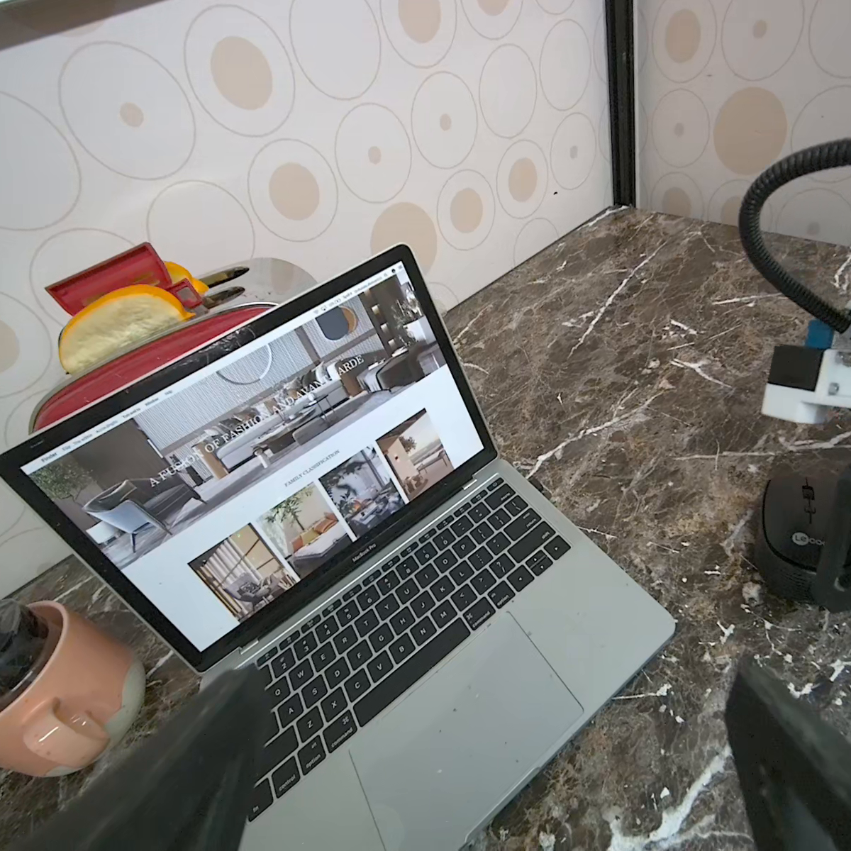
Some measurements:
Query: Side offset from my fingertips to the silver-grey laptop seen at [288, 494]?
A: left: 0.161 m
B: right: 0.161 m
Result: A
Query: What is the projected distance from the fingertips to the silver-grey laptop along the approach direction?
A: 1.330 m
B: 0.436 m
C: 0.249 m
D: 0.761 m
Result: C
